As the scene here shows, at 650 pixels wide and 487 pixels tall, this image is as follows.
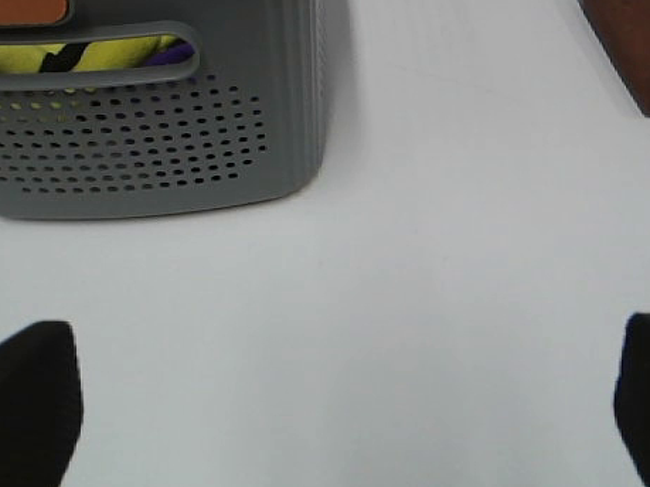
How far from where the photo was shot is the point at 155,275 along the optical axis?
1.372ft

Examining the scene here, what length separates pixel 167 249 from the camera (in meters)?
0.43

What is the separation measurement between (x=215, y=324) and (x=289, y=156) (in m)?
0.10

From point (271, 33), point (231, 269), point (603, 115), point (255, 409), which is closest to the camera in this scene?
point (271, 33)

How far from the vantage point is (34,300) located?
41.3cm

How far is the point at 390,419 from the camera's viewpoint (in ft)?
1.19

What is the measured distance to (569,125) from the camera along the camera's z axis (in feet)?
1.54

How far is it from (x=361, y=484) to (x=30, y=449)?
25.9 cm

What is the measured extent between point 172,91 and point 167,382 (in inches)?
5.99

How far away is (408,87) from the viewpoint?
19.58 inches

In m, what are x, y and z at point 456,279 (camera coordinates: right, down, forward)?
(0.076, 0.021, 0.405)

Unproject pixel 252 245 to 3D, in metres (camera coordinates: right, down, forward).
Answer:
(-0.044, 0.001, 0.427)

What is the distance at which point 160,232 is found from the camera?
436 mm

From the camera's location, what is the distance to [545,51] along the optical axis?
1.680ft

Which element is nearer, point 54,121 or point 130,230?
point 54,121

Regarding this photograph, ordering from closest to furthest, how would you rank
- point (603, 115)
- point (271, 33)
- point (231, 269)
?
point (271, 33) → point (231, 269) → point (603, 115)

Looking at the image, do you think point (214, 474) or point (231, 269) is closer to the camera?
point (214, 474)

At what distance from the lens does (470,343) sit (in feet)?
1.26

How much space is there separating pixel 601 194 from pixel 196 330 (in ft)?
0.85

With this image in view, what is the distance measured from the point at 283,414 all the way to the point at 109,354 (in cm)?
10.2

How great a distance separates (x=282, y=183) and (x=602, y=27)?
0.28 m

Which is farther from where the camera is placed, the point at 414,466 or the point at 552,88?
the point at 552,88

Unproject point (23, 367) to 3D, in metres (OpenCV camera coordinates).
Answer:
(-0.043, 0.018, 0.104)
